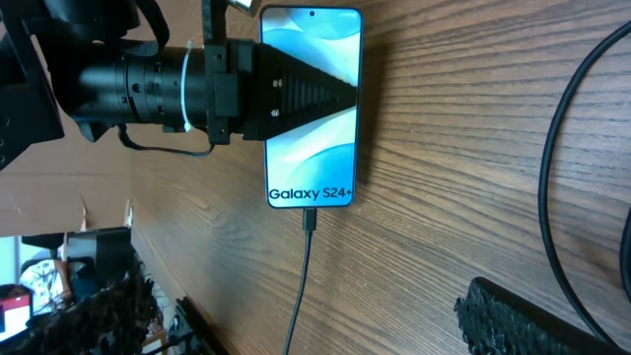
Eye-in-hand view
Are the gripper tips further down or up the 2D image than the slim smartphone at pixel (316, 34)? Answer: Down.
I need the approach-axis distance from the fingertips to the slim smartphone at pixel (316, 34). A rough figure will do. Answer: Roughly 7 inches.
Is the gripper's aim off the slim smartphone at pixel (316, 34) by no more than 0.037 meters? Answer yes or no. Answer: No.
